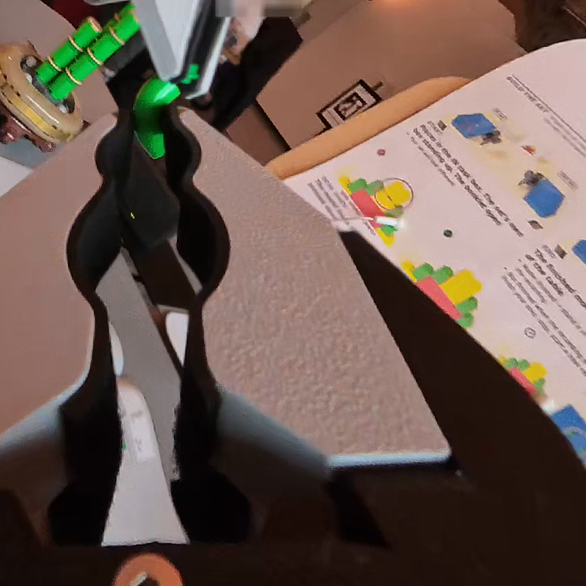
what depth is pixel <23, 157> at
It's roughly 481 mm from the lens.
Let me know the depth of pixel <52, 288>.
Approximately 82 mm.
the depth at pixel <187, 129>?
That's 117 mm.
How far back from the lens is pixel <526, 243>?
It's 503 mm away.
